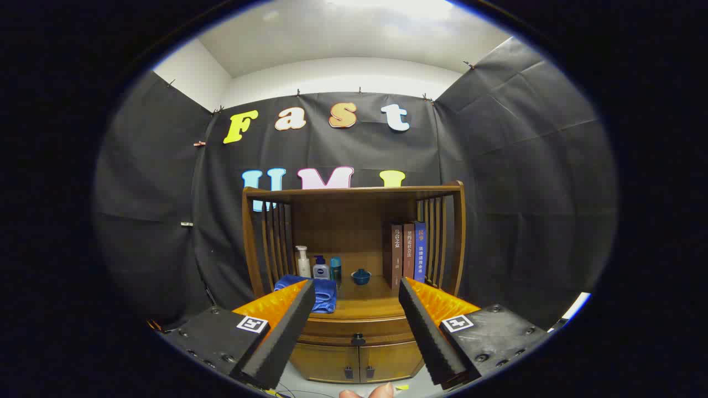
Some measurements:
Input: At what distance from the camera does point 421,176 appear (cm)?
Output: 111.6 cm
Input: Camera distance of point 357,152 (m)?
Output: 1.107 m
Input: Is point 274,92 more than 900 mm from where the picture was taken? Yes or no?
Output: yes
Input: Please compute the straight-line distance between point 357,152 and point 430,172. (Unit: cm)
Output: 49.9 cm
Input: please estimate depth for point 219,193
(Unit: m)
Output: 1.019 m
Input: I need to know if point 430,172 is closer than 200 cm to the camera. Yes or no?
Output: yes
